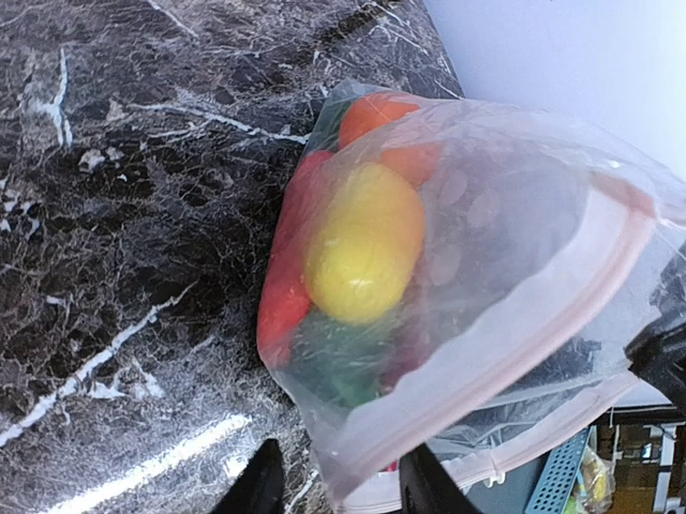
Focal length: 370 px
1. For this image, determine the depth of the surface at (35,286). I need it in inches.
Roughly 5.8 inches
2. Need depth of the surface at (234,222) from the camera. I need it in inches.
Roughly 9.4 inches
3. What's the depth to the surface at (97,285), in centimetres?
Roughly 17.1 centimetres
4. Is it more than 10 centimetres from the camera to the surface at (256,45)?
Yes
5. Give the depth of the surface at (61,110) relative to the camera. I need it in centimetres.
Roughly 16.3 centimetres
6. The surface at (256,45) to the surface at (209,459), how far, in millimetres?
Roughly 318 millimetres
